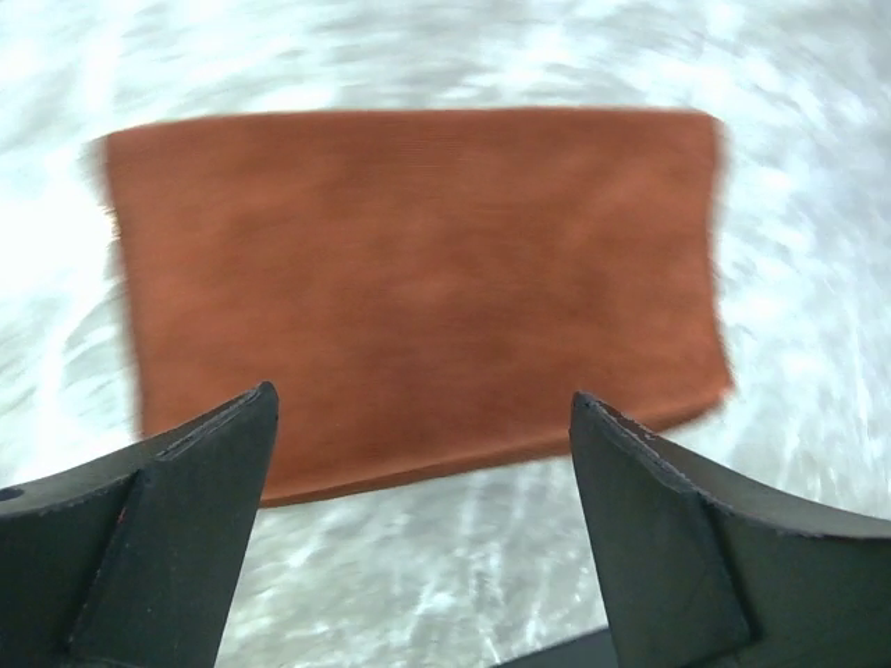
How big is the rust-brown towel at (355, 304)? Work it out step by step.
Actual size ≈ 30.1 cm
Edges: (131, 318), (712, 282)
Size in pixels = √((712 - 131)² + (318 - 282)²) = 582 px
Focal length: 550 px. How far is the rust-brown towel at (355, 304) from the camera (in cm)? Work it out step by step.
Distance = focal length · actual size / size in pixels = 550 · 30.1 / 582 = 28.4 cm
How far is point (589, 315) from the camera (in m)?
0.289
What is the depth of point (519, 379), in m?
0.283
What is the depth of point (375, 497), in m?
0.274
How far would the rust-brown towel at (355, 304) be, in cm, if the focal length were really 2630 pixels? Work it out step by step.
Distance = focal length · actual size / size in pixels = 2630 · 30.1 / 582 = 136.0 cm
